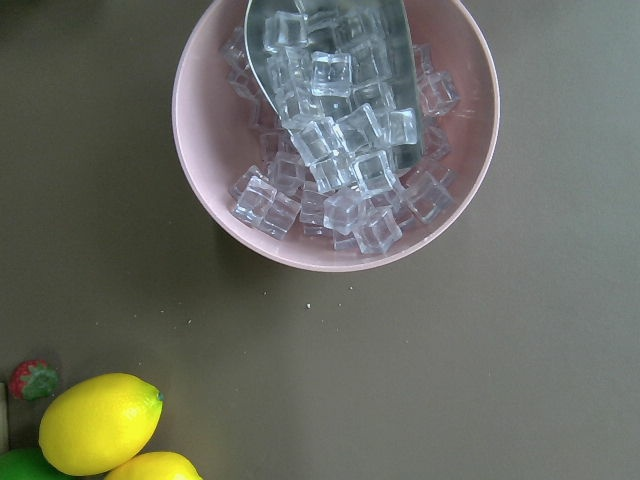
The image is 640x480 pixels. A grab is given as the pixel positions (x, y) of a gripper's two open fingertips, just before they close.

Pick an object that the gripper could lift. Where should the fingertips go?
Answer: [[30, 345], [55, 406]]

